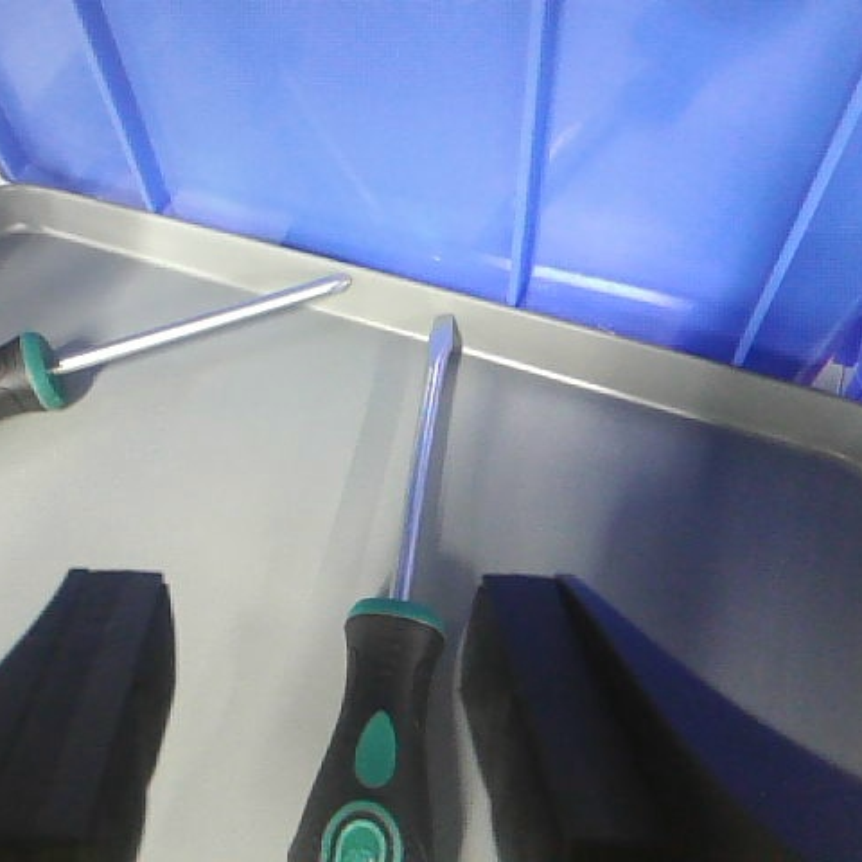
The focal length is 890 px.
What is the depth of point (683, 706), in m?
0.082
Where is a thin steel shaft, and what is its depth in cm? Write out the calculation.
Pixel: (316, 288)
Opposite edges: (50, 369), (350, 279)
Size in the image = √((350 − 50)² + (369 − 279)²) = 313 px
Real size ≈ 10.3 cm
Distance = focal length × real size / size in the image = 890 × 10.3 / 313 = 29.3 cm
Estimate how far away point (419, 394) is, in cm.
28.6
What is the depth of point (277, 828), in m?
0.221
